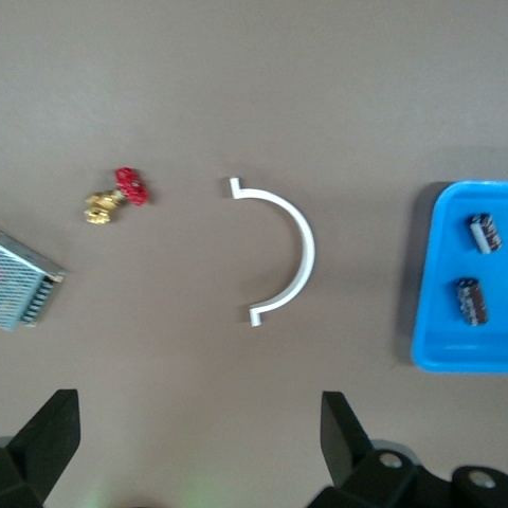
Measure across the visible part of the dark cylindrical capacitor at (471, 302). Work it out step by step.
Actual size ≈ 6.6 cm
Edges: (466, 277), (477, 325)
Size in the image = √((477 − 466)² + (325 − 277)²) = 49 px
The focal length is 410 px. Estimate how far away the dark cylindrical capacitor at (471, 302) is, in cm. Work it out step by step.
Depth = focal length × actual size / size in the image = 410 × 6.6 / 49 = 55.2 cm
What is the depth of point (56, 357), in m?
0.583
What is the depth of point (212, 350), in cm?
58.7
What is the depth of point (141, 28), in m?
0.477
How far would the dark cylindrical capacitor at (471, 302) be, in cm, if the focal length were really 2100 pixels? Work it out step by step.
Depth = focal length × actual size / size in the image = 2100 × 6.6 / 49 = 282.9 cm
